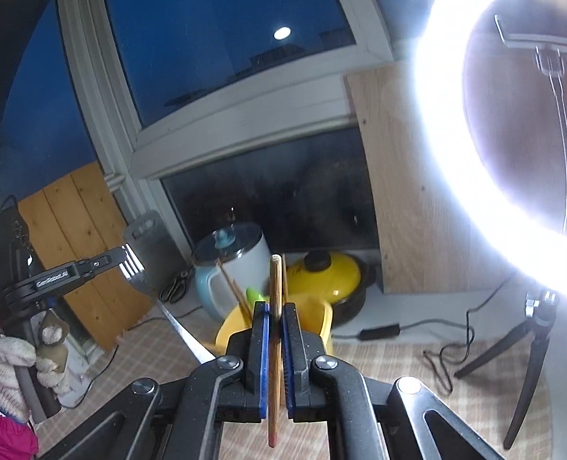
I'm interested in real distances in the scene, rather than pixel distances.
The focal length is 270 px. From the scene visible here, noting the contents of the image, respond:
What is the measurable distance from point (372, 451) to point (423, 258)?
0.47m

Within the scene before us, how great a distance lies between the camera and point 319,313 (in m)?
0.35

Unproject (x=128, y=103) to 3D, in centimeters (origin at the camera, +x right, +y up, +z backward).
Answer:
(-42.2, 35.5, -60.3)

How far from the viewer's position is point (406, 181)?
0.41 metres

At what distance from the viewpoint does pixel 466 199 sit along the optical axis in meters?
0.20

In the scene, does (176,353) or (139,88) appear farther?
(139,88)

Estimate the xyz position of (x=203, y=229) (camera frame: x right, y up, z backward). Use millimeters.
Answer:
(-244, 3, -806)

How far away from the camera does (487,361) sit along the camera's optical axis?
0.24 meters

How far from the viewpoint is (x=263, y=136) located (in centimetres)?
52.7

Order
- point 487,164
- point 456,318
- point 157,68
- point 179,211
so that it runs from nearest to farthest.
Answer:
point 487,164 < point 456,318 < point 157,68 < point 179,211

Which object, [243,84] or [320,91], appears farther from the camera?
[243,84]

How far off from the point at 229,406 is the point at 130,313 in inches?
28.95

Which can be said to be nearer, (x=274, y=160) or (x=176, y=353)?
(x=176, y=353)

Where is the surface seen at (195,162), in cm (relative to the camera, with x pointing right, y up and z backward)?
(-21.5, 16.8, -63.0)

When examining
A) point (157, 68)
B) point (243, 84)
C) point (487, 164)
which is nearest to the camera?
point (487, 164)

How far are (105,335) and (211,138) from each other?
56.9 centimetres

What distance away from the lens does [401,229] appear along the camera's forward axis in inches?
17.71

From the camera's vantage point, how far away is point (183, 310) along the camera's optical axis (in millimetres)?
656

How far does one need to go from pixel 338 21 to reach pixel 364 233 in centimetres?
46.4

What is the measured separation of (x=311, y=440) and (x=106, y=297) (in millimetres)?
596

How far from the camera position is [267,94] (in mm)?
469

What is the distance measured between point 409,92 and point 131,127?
0.69 m

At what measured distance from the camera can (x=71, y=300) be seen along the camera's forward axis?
0.49 m
